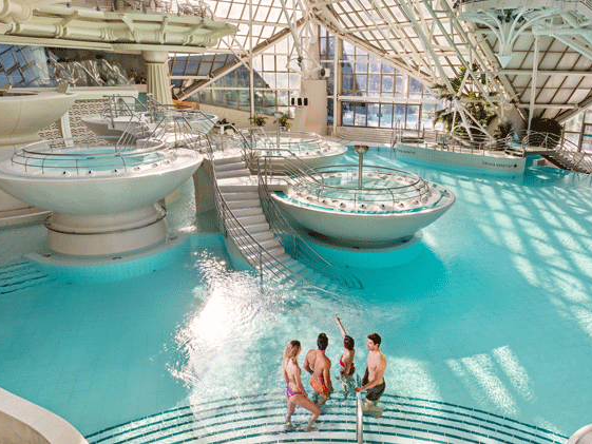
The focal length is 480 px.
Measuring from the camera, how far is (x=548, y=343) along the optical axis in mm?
7557

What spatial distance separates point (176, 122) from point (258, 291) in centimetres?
722

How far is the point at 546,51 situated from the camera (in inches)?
756

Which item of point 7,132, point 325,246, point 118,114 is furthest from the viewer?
point 118,114

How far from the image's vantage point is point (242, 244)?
1051 centimetres

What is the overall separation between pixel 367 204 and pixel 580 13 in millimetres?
8241

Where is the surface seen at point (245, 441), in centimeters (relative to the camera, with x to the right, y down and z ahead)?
(-58, 253, 559)

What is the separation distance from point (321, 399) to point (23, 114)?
11.2m

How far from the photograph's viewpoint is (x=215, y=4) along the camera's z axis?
2633cm

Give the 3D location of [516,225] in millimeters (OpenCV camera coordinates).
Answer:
(6165, 88, 13424)

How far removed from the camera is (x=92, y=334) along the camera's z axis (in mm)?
7998

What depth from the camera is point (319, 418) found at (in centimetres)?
583

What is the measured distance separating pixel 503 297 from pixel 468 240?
3176mm

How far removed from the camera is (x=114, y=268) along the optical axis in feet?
33.7

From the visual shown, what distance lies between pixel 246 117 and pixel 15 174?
22734 mm

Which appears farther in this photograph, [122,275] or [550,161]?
[550,161]

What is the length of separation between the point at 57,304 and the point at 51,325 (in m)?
0.85

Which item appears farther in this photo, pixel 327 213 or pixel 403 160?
pixel 403 160

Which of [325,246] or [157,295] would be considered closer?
[157,295]

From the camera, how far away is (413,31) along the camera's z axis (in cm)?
2349

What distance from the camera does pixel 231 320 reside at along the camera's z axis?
27.3ft

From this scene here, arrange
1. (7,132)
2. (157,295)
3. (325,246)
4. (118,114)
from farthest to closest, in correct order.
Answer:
(118,114) > (7,132) > (325,246) > (157,295)

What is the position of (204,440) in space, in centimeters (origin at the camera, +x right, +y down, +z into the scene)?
(-107, 255, 567)
